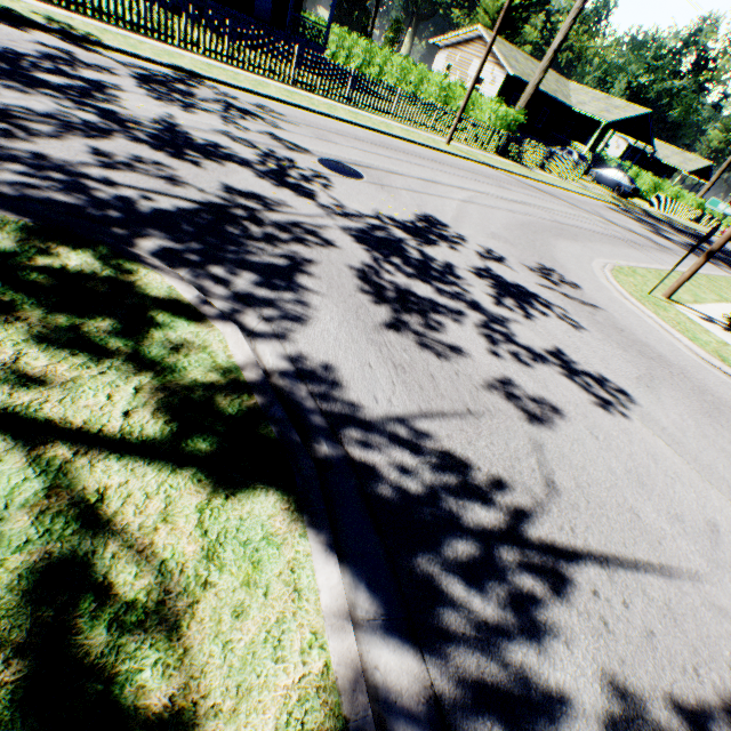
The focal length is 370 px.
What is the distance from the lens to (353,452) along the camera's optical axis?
2855 mm

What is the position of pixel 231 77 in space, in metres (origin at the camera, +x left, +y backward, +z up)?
(4.18, -11.38, 8.98)

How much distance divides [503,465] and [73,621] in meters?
3.03

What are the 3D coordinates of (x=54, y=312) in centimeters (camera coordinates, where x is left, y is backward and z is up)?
(230, -271, 39)

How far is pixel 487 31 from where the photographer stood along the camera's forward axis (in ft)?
110

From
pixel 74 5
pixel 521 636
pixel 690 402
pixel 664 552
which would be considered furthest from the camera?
pixel 74 5

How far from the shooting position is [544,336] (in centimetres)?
557

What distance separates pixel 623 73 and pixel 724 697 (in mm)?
98722

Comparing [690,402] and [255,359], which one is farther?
[690,402]

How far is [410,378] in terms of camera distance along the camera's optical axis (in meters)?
3.75

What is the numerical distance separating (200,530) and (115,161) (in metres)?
5.29

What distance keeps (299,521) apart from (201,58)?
1547 cm

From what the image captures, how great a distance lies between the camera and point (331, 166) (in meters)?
8.35

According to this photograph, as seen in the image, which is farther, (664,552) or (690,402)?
(690,402)

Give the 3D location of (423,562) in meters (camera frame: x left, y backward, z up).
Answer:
(-0.37, -2.37, -1.28)

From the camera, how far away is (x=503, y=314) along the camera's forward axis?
563 centimetres

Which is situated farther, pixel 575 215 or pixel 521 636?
pixel 575 215

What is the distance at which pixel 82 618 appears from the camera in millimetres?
1592

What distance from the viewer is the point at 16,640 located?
148 cm

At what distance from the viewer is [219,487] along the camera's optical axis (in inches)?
86.5

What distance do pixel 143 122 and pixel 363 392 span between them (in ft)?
21.5

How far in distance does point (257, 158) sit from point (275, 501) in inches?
272

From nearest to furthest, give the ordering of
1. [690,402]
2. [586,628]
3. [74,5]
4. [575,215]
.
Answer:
[586,628] < [690,402] < [74,5] < [575,215]
